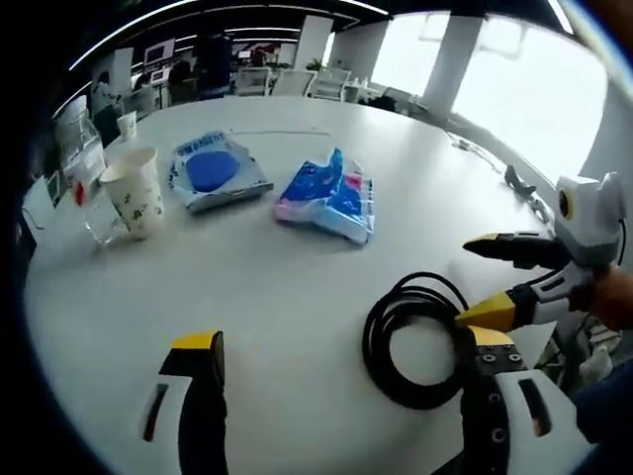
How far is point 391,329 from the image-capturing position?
152mm

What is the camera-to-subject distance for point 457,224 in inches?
11.60

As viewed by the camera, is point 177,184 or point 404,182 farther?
point 404,182

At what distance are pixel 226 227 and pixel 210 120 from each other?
1.530ft

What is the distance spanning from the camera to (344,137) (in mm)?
450

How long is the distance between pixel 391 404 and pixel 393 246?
6.28 inches

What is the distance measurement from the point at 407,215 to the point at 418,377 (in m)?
0.207

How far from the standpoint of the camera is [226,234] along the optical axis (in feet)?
0.621

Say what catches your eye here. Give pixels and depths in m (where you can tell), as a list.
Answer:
- white round table [286, 286]: 0.167 m
- clear glass [87, 182]
- printed paper cup [135, 193]
- coiled black cable [375, 340]
- blue disc [213, 174]: 0.235 m

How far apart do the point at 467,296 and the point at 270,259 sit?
0.212 m

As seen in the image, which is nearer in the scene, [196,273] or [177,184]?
[196,273]

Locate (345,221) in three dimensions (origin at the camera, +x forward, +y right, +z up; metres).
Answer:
(0.197, 0.009, 0.021)

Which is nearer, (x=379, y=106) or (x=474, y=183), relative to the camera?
(x=474, y=183)

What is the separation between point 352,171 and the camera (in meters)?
0.324

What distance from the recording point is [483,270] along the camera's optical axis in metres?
0.233

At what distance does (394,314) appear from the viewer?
16.2 cm

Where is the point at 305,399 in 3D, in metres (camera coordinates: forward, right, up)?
(0.109, -0.020, -0.103)

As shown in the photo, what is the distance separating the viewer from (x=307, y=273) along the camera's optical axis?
180 mm
